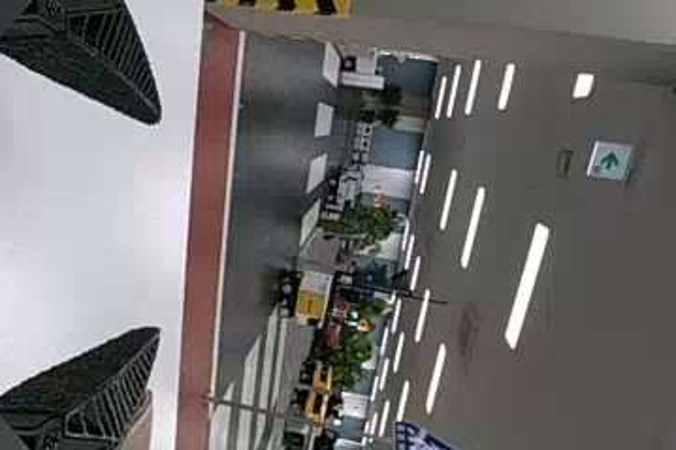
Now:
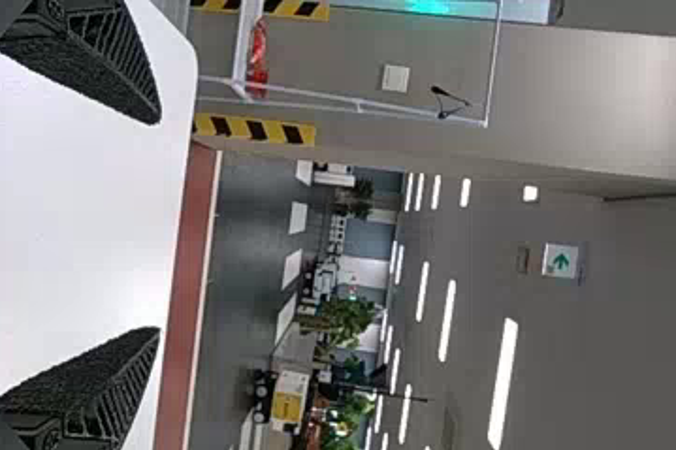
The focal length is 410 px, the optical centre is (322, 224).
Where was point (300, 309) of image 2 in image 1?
[324, 215]
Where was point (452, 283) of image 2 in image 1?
[481, 191]
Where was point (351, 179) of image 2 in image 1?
[379, 81]
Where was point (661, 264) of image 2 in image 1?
out of view
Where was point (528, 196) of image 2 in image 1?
[579, 91]
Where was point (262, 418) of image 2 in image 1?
[287, 313]
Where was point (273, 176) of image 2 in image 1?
[299, 69]
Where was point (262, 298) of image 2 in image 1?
[286, 200]
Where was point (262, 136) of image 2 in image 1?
[291, 6]
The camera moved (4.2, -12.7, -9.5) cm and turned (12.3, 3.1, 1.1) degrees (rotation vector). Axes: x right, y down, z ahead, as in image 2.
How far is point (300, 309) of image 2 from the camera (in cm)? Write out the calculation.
Match in image 1: (324, 215)
Lens distortion: small
With the camera's turn undone = (324, 215) rotated by (-12.3, -3.1, -1.1) degrees = (302, 304)
Disparity in y = 304 − 309 = -5 px, too small to triangulate
Estimated depth ≈ 919.2 cm
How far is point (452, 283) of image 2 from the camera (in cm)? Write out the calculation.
Match in image 1: (481, 191)
Lens distortion: small
With the camera's turn undone = (481, 191) rotated by (-12.3, -3.1, -1.1) degrees = (457, 276)
Disparity in y = 276 − 283 = -7 px, too small to triangulate
Estimated depth ≈ 624.7 cm
